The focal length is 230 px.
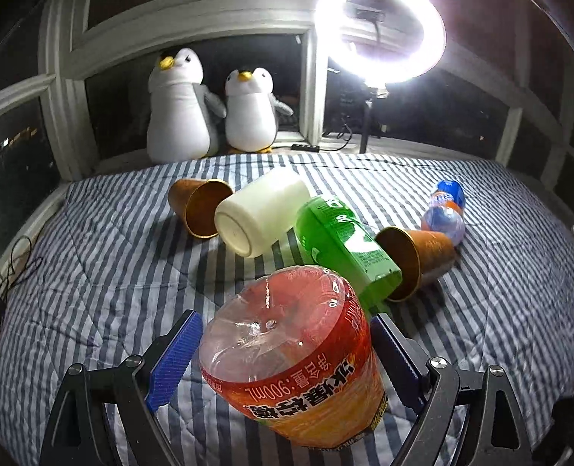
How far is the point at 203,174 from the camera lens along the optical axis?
42.2 cm

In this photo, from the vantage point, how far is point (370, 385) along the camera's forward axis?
8.9cm

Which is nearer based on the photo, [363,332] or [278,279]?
[363,332]

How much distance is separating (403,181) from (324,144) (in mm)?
245

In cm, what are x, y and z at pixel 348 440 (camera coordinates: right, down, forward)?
(3.5, 11.4, 8.6)

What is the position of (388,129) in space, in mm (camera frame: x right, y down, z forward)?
(319, -331, 637)

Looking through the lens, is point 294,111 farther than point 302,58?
Yes

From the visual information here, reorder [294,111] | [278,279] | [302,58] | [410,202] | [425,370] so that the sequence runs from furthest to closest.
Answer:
[294,111]
[302,58]
[410,202]
[278,279]
[425,370]

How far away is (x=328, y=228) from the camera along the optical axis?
21.9cm

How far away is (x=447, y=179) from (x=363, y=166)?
0.234 metres

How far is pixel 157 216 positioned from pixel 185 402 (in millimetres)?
278

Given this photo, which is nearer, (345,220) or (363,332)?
(363,332)

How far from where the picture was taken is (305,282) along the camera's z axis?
0.353ft

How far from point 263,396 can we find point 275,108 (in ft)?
1.818

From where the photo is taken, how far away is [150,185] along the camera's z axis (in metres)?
0.402

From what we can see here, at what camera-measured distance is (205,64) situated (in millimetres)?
458

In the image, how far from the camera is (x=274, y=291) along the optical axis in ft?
0.355

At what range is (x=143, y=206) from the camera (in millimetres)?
350

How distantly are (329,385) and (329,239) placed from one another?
0.152 metres

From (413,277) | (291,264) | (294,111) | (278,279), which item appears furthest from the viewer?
(294,111)

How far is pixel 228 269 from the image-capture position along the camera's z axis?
249 millimetres

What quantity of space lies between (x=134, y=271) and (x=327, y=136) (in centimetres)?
57.9

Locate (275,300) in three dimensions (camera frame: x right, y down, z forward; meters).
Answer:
(-0.005, 0.031, 0.103)
